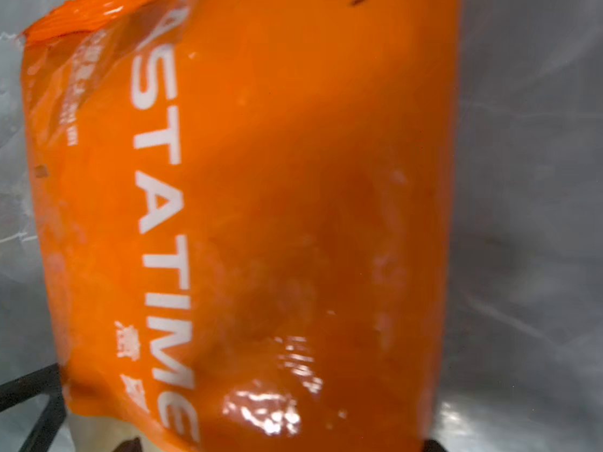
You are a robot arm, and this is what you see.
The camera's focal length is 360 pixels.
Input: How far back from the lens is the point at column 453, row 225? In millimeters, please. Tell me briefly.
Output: 112 millimetres.
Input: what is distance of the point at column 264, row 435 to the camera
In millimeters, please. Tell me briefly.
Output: Looks like 82 millimetres.
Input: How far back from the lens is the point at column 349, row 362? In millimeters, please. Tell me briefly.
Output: The depth is 76 millimetres.
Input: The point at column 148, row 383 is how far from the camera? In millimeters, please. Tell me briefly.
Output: Estimated at 98 millimetres.
